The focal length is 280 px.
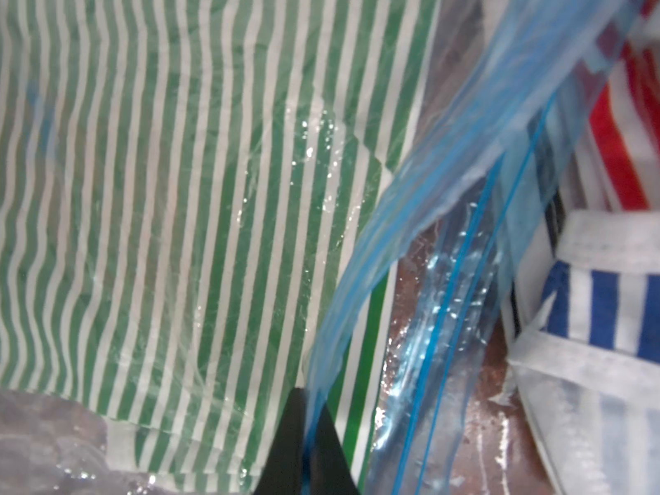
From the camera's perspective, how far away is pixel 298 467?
2.49 inches

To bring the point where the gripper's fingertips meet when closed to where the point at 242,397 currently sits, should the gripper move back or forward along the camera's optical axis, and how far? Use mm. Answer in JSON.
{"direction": "forward", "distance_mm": 20}

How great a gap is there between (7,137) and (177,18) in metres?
0.092

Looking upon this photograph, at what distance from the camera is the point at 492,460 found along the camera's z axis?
0.121 meters

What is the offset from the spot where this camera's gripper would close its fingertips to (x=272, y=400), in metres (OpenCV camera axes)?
(-0.015, 0.010, 0.019)

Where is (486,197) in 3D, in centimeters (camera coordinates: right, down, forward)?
(5.8, -1.7, 10.9)

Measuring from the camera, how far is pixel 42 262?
4.37 inches

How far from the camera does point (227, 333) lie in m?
0.114

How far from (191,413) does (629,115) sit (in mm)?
175

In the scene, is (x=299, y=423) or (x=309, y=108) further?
(x=309, y=108)

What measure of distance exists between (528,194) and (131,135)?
15.3 cm

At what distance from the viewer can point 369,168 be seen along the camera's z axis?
4.31 inches

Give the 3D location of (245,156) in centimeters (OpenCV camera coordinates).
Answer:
(-3.4, -3.4, 10.9)

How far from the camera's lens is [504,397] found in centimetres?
11.9

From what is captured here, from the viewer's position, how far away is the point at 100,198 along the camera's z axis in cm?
11.0

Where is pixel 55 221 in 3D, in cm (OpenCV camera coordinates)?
(-12.1, -1.1, 11.0)

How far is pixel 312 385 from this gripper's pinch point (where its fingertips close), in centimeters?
1.8

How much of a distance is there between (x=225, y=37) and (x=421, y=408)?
0.162m

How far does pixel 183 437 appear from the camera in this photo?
11.6 cm

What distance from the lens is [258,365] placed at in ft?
0.374

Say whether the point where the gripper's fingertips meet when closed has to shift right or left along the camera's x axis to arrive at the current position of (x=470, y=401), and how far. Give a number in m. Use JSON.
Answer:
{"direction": "right", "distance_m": 0.066}

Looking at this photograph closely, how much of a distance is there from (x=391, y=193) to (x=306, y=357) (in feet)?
0.231

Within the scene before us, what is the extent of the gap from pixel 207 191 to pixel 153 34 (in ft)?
0.212

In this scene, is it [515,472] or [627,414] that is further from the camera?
[515,472]
